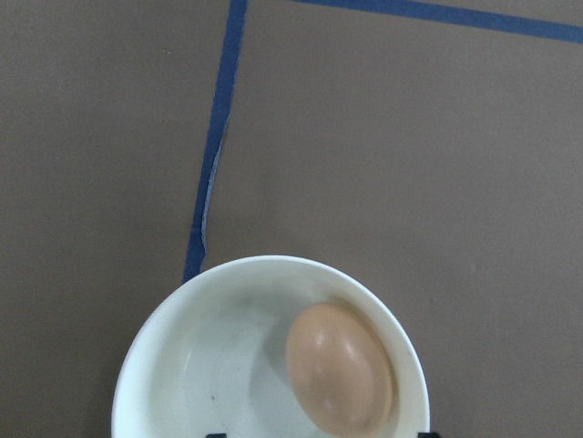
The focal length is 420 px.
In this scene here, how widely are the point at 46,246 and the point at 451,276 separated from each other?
0.21m

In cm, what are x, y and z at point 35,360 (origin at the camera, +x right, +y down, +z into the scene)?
(-12.7, 6.9, 21.0)

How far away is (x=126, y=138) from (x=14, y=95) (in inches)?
2.56

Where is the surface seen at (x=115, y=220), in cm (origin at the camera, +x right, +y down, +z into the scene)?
(-9.1, -0.1, 21.9)

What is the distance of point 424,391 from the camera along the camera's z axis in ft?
0.57

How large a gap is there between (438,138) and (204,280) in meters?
0.14

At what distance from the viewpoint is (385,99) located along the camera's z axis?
22.9cm

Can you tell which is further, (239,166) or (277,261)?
(239,166)

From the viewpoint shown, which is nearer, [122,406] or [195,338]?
[122,406]

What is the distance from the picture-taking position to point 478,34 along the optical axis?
0.23 meters

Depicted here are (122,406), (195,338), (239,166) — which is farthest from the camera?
(239,166)

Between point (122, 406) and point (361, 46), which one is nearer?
point (122, 406)

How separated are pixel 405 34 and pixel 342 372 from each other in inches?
7.10

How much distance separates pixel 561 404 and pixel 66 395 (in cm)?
24.6

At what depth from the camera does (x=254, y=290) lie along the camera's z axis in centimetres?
19.9

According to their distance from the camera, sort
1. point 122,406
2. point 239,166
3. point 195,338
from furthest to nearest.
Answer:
1. point 239,166
2. point 195,338
3. point 122,406

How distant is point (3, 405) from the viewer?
0.678 ft

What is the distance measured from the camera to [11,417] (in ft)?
0.68

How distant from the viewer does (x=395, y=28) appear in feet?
0.77

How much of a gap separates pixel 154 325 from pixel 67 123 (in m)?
0.12

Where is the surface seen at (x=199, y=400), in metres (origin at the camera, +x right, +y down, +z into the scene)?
(-0.044, 0.085, 0.202)

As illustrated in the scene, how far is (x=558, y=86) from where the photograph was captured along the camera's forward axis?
0.760 ft

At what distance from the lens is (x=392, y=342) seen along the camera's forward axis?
18.3 cm
